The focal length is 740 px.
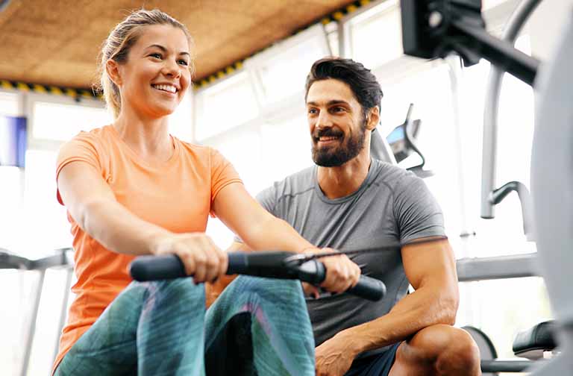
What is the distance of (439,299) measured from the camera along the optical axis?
68.8 inches

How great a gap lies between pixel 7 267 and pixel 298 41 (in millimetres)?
3526

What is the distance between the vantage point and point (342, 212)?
195 centimetres

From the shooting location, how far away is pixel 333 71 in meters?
2.16

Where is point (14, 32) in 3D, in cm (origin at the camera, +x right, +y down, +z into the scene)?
(-217, -124, 591)

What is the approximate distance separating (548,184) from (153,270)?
1.55ft

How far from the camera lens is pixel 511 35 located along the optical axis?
1.56 meters

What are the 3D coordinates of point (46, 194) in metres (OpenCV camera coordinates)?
(-2.21, 0.06, 6.85)

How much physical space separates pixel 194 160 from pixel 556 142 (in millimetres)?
1028

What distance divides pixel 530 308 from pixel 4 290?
13.8 feet

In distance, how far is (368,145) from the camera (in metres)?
2.14

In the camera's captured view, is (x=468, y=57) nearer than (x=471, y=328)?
Yes

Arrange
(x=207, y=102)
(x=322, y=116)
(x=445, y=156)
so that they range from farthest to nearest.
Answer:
1. (x=207, y=102)
2. (x=445, y=156)
3. (x=322, y=116)

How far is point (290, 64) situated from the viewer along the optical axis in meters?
6.45

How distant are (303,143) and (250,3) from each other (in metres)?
1.29

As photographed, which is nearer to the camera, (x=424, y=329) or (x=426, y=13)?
(x=426, y=13)

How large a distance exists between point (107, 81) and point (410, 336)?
2.97 feet

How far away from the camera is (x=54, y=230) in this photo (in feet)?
22.1

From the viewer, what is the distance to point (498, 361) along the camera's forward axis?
7.12ft

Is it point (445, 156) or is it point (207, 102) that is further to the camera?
point (207, 102)

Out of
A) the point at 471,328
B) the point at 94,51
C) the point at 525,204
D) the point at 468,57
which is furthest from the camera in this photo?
the point at 94,51

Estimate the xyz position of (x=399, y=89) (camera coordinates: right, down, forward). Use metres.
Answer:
(0.80, -0.70, 5.28)

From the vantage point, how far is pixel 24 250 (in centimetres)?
650
